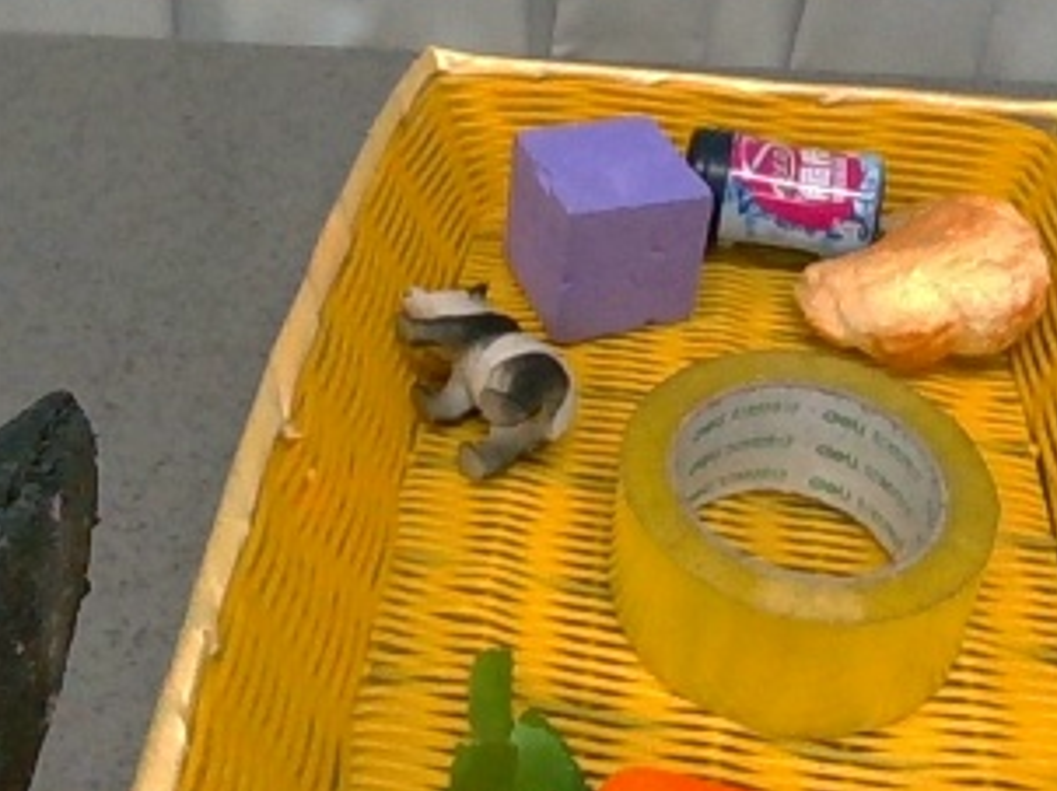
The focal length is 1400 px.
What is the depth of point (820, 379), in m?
0.44
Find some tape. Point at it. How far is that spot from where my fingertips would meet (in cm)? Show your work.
Where the fingertips would meet: pixel (679, 445), depth ≈ 10.2 cm
Tape: pixel (792, 652), depth ≈ 37.1 cm
Forward = object depth − fingertip depth = 37.1 − 10.2 = 26.9 cm
Right of the fingertips ≈ 5.8 cm
Down from the fingertips ≈ 10.4 cm
Distance = √(forward² + right² + down²) = √(26.9² + 5.8² + 10.4²) = 29.4 cm
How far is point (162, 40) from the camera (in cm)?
73.4
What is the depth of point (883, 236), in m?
0.56
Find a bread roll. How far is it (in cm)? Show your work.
Pixel: (953, 278)
Edge pixels: (894, 224), (963, 354)
Apparent size = √((963 − 894)² + (354 − 224)²) = 147 px
Physical size ≈ 5.5 cm
Distance from the camera = focal length × physical size ÷ apparent size = 1400 × 5.5 ÷ 147 = 52.4 cm
